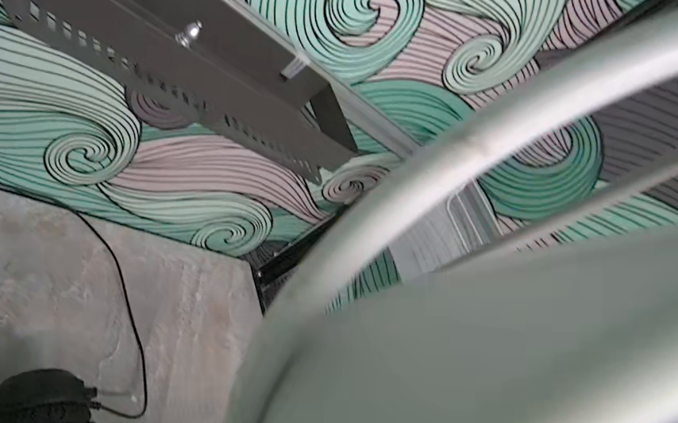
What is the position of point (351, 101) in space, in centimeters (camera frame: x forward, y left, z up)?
(74.0, -1.1, 14.1)

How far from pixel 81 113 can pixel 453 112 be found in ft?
1.893

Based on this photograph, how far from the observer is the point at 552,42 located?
2.772ft

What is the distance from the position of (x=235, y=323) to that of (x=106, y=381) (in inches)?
11.36

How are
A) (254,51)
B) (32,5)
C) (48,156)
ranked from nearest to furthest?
(32,5) → (254,51) → (48,156)

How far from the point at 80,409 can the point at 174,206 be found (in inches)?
15.51

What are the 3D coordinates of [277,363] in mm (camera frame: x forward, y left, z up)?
(80, 10, -20)

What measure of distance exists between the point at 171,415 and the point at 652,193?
70.4 centimetres

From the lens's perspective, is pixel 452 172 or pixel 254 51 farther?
pixel 254 51

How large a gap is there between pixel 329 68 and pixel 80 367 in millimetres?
484

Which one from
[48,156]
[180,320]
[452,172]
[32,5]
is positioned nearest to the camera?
[452,172]

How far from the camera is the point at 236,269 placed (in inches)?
39.63

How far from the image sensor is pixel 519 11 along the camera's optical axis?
2.514 feet

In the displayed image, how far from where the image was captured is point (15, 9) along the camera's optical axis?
0.340 metres

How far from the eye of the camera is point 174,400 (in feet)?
2.426

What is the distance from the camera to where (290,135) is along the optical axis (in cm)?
55.6

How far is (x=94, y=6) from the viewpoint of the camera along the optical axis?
35.4 centimetres

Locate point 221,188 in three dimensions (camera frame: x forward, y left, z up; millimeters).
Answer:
(865, 198, 35)

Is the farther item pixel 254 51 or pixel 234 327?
pixel 234 327

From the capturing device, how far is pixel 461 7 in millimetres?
723

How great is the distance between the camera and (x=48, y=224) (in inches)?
27.05

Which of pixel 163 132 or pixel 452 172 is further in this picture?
pixel 163 132

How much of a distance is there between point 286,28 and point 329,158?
0.542 ft
